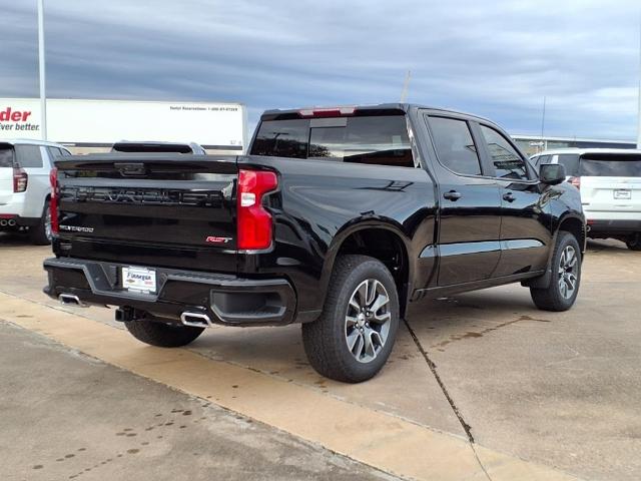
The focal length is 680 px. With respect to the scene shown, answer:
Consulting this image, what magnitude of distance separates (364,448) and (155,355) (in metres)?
2.30

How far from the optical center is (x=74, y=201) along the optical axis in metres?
4.50

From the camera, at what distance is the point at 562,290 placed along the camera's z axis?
6.82 m

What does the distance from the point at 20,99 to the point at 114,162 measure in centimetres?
3436

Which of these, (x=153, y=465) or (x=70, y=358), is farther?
(x=70, y=358)

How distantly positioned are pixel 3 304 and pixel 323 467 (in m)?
5.03

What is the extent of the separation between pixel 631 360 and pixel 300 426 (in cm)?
275

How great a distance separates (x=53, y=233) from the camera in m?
4.70

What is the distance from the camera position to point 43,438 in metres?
3.60

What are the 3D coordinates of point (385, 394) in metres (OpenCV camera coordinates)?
(0.41, 0.97, 4.27)

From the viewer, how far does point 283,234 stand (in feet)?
12.6

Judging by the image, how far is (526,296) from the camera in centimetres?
792

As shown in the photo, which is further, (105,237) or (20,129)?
(20,129)

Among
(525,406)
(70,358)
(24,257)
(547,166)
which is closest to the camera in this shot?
(525,406)

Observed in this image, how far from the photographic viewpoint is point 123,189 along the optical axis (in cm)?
418

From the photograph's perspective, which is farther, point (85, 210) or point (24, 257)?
point (24, 257)

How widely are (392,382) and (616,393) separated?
1.42 meters

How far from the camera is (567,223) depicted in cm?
701

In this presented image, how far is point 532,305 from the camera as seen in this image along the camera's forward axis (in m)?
7.29

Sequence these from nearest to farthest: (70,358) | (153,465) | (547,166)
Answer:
(153,465)
(70,358)
(547,166)

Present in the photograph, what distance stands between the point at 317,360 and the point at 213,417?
76cm

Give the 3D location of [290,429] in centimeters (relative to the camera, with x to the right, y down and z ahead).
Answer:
(-16, 103, 371)

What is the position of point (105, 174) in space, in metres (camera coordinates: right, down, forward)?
(-1.36, -0.42, 4.31)
